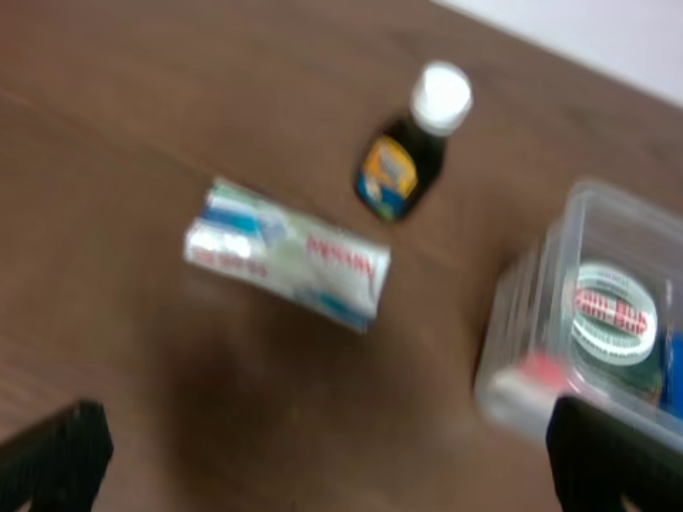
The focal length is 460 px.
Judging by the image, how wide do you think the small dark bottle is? 0.041 m
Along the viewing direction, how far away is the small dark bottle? 0.305 m
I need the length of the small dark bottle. 0.110 m
